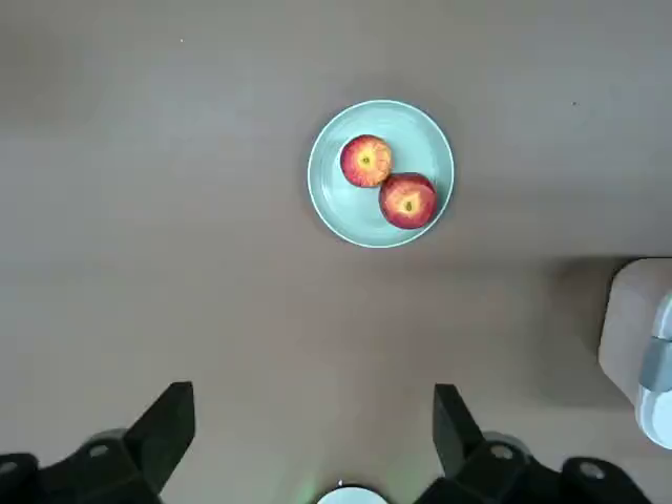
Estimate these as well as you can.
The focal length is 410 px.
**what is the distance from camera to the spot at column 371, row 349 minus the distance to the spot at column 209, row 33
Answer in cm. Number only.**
10.4

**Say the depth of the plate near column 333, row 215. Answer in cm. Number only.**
58.3

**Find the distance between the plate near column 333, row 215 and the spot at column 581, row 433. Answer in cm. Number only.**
54.6

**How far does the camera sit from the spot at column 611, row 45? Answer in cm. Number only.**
52.7

